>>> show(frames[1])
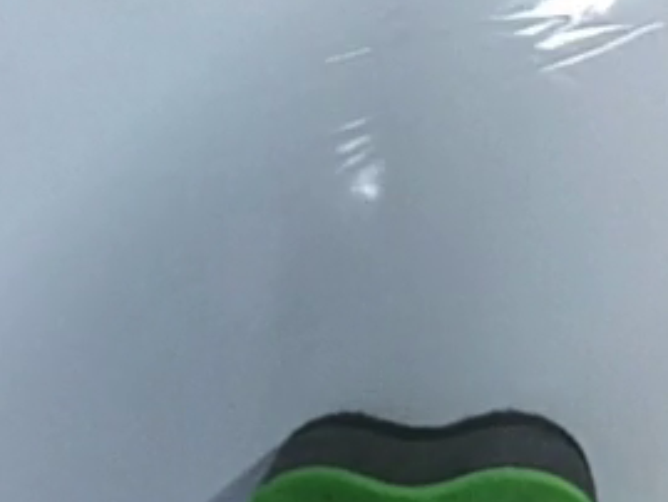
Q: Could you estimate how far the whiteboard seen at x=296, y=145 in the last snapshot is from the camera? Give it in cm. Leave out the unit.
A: 9.9
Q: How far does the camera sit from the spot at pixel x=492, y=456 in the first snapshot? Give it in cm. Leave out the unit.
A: 9.0
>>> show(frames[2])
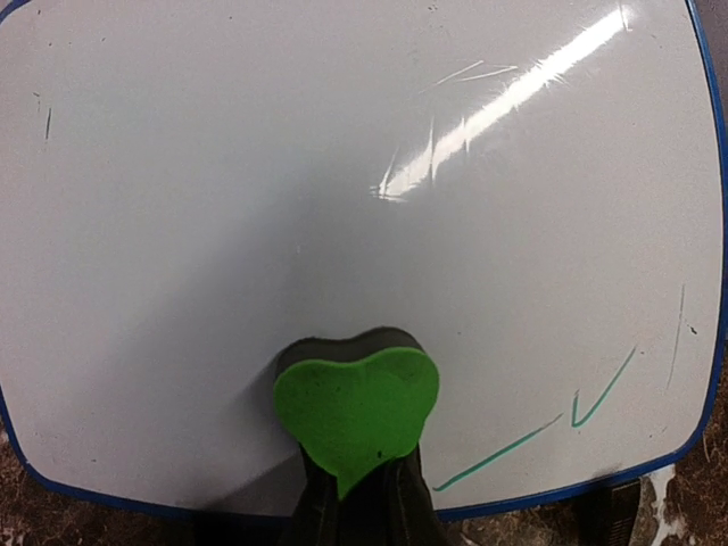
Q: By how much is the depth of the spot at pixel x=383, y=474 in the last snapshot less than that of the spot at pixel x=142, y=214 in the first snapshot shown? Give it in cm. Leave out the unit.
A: 2.0
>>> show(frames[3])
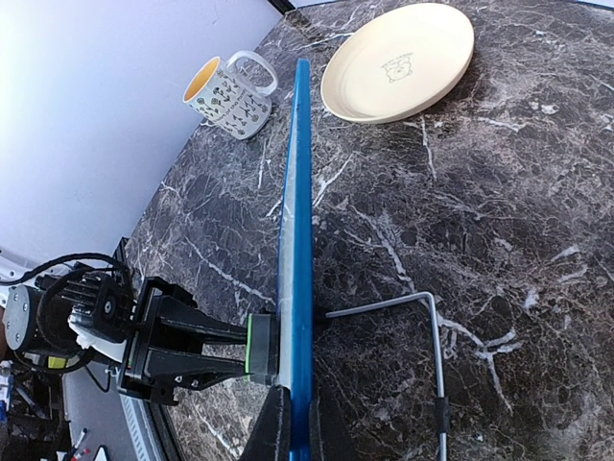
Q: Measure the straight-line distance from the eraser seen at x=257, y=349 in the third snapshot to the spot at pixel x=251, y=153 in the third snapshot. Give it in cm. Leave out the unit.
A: 35.5
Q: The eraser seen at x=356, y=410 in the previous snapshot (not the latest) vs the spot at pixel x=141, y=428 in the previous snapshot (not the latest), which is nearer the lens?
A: eraser seen at x=356, y=410 in the previous snapshot (not the latest)
